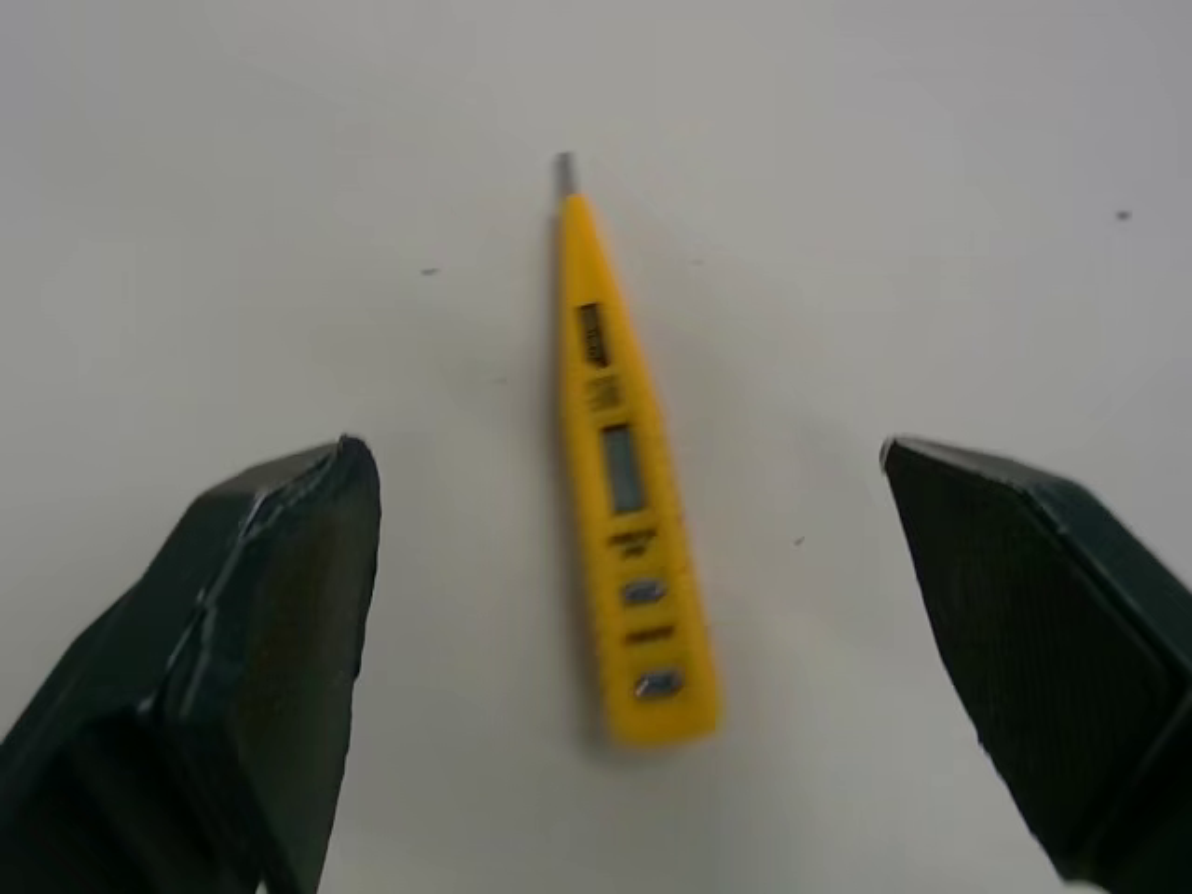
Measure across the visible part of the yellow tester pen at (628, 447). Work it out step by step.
Real span ≈ 1.7 cm
Endpoints: (569, 457), (665, 442)
Span in the image = √((665 - 569)² + (457 - 442)²) = 97 px
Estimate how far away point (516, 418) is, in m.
0.14
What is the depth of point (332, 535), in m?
0.08
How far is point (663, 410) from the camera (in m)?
0.14
